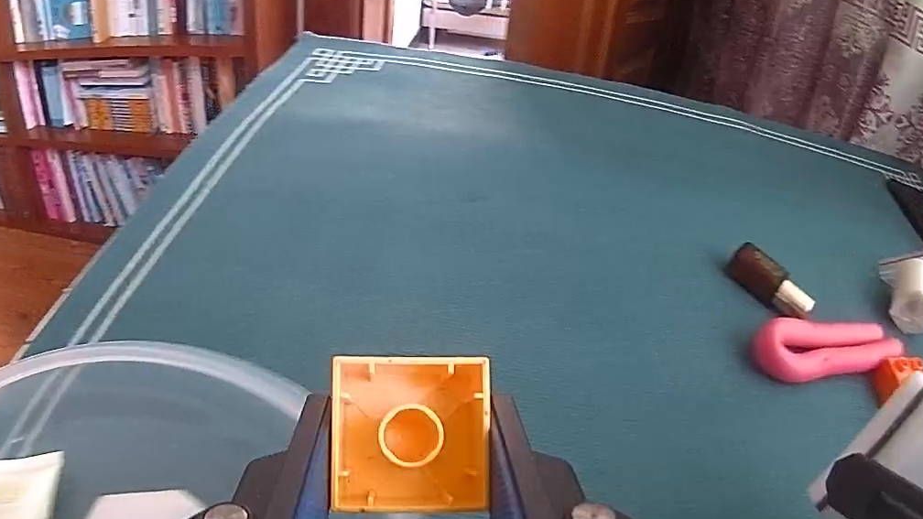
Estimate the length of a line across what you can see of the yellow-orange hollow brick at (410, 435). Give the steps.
Actual size ≈ 3.2 cm
Endpoints: (410, 357), (410, 513)
Size in the image = 513 − 357 = 156 px
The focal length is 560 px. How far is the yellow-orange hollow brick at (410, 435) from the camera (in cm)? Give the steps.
Depth = focal length × actual size ÷ size in the image = 560 × 3.2 ÷ 156 = 11.5 cm
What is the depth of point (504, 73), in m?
0.518
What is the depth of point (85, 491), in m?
0.179
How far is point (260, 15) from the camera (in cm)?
99.8
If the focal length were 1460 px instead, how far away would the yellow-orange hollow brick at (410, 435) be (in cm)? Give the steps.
Depth = focal length × actual size ÷ size in the image = 1460 × 3.2 ÷ 156 = 29.9 cm
